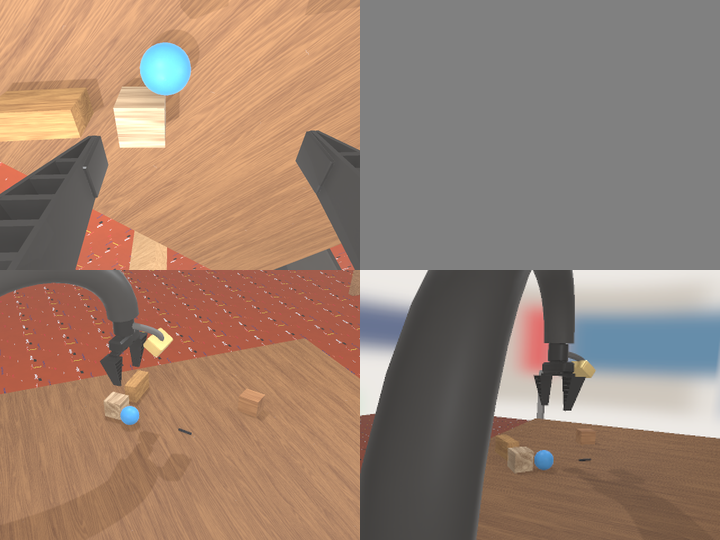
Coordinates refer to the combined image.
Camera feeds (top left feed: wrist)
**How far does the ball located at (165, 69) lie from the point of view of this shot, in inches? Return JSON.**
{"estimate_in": 7.5}

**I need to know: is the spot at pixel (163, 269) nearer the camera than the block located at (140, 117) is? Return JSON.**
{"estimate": false}

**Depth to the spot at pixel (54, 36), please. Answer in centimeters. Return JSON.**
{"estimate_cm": 21.4}

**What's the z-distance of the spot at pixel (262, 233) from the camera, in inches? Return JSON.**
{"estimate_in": 16.5}

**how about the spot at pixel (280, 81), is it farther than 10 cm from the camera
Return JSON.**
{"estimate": true}

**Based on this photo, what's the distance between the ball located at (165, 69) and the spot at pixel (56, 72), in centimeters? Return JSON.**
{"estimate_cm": 12.2}

